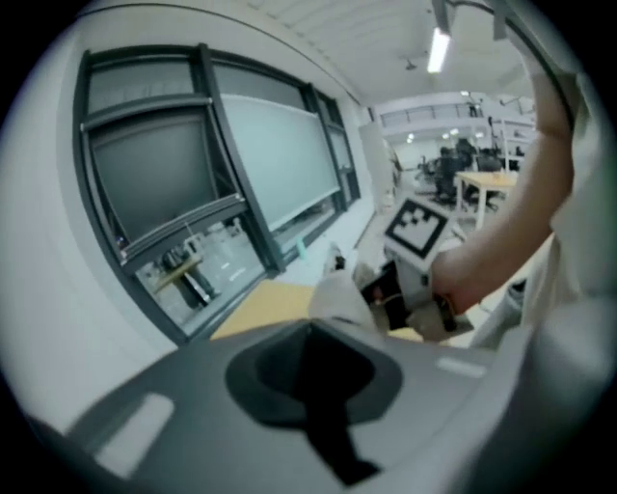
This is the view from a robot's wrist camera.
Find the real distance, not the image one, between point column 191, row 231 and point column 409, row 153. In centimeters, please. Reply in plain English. Point column 409, row 153 lies at a distance from point column 191, row 231 of about 620cm.
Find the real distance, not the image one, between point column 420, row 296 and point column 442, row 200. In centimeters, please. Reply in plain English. Point column 442, row 200 lies at a distance from point column 420, row 296 of about 296cm.
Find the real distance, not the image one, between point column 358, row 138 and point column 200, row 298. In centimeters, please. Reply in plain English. Point column 200, row 298 lies at a distance from point column 358, row 138 of about 346cm.
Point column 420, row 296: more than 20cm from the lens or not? No.
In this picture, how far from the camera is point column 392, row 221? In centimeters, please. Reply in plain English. Relative to the camera, point column 392, row 221 sits at a depth of 15cm.
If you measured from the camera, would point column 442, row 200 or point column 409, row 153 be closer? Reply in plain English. Of point column 442, row 200 and point column 409, row 153, the camera is closer to point column 442, row 200.
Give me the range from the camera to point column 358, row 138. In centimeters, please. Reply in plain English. Point column 358, row 138 has a depth from the camera of 219cm.
